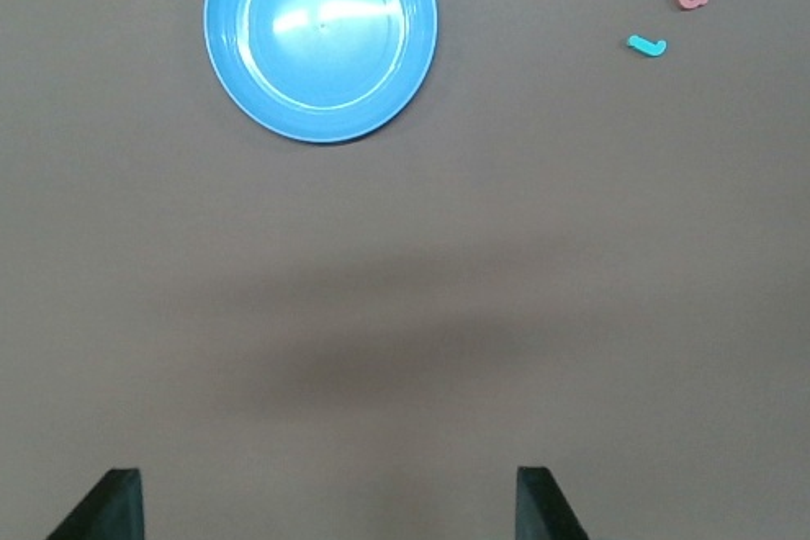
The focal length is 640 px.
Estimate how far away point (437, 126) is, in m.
0.575
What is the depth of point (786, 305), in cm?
60.7
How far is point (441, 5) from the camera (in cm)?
55.4
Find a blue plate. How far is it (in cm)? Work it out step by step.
Location: (321, 22)
Edges: (205, 20), (436, 20)
Apparent span = 436 - 205 = 231 px
True span ≈ 19.6 cm
Distance from the camera = focal length × true span / apparent span = 640 × 19.6 / 231 = 54.3 cm
